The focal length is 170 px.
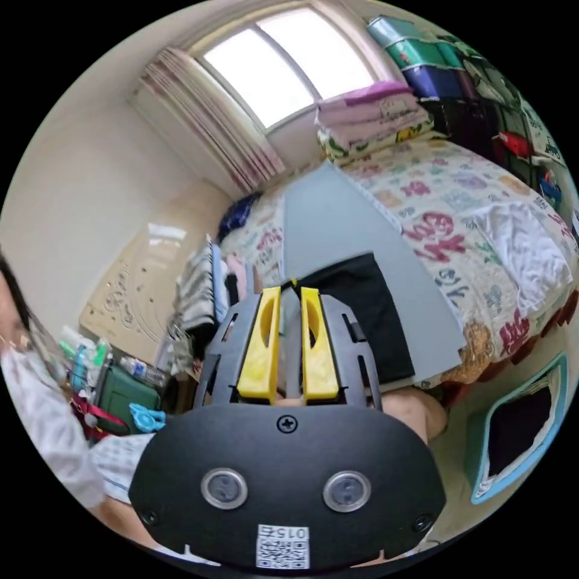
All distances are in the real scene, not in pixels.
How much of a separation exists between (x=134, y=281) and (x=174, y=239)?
710mm

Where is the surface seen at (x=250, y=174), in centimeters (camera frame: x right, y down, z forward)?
(-55.6, -189.6, 227.0)

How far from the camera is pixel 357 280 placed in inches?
26.47

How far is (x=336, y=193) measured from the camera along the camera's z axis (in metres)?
1.20

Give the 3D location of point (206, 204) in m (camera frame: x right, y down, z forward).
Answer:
(-1.231, -1.401, 2.270)

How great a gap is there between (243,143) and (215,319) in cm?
260.9

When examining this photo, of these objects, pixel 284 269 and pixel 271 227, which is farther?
pixel 271 227

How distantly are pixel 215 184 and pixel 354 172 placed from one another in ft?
7.75

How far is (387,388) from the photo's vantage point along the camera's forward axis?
1.417 ft

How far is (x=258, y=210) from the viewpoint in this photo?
2028mm

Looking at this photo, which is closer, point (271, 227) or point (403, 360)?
point (403, 360)

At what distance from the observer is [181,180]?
2024mm

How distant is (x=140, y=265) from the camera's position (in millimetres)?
1328

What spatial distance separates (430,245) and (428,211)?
26.1 centimetres

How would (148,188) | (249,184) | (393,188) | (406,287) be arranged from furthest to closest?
(249,184) → (148,188) → (393,188) → (406,287)

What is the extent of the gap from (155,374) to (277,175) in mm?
2997

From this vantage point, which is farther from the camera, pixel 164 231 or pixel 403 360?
pixel 164 231

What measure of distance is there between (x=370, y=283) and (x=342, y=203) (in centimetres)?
75.1

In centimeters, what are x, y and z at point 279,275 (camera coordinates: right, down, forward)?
(-3.9, -11.5, 104.2)

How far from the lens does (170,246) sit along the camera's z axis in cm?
166.0

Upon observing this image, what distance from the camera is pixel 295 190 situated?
172.8cm

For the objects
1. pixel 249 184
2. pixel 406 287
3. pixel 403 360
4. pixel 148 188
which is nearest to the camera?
pixel 403 360

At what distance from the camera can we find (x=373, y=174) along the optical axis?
109.4 centimetres
